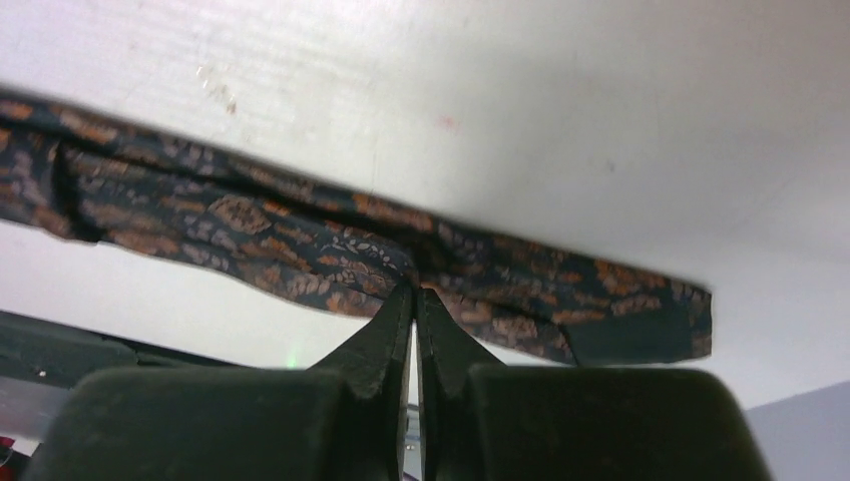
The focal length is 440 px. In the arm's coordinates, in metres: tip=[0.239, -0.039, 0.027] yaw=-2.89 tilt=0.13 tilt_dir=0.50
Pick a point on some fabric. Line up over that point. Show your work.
Fabric: at (110, 182)
Where the gripper would land: (416, 268)
Error right in the image ≈ -0.096 m
Error up in the image ≈ 0.034 m
Image right, in the arm's axes = (cos(yaw), sin(yaw)) = (cos(-2.89), sin(-2.89)) = (-0.969, -0.249)
Image up, in the arm's axes = (-sin(yaw), cos(yaw)) = (0.249, -0.969)
Move = error right × image right + error up × image up = -0.096 × (-0.969, -0.249) + 0.034 × (0.249, -0.969) = (0.101, -0.009) m
Goal = tip + move = (0.239, -0.039) + (0.101, -0.009) = (0.340, -0.048) m
Distance to move = √(0.101² + (-0.009)²) = 0.101 m
Already lined up (within 0.02 m)? 0.101 ≥ 0.02, so no
